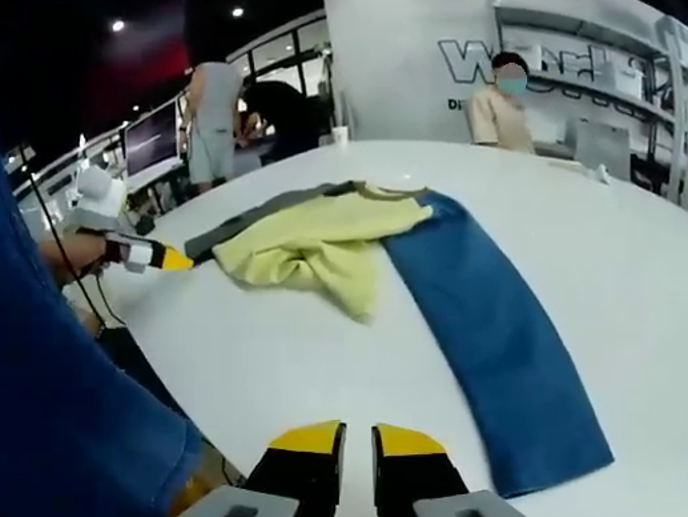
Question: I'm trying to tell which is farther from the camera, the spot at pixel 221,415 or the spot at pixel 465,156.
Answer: spot at pixel 465,156

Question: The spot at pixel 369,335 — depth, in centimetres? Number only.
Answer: 22.1

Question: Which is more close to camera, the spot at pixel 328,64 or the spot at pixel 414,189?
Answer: spot at pixel 414,189

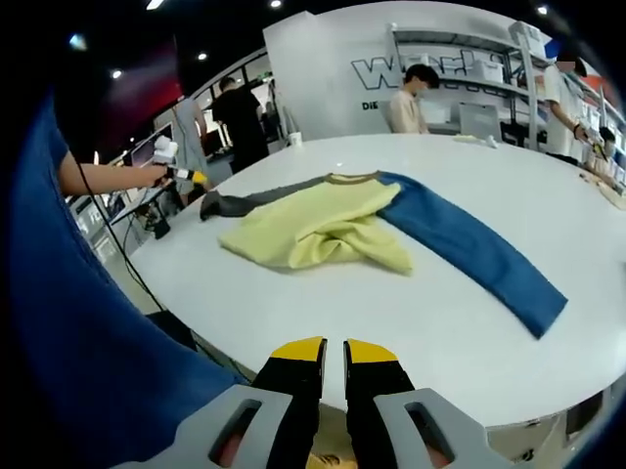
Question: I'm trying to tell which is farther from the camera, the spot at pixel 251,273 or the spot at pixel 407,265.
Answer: spot at pixel 251,273

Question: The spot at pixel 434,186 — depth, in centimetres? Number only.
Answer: 39.3

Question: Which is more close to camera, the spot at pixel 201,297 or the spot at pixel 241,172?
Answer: spot at pixel 201,297

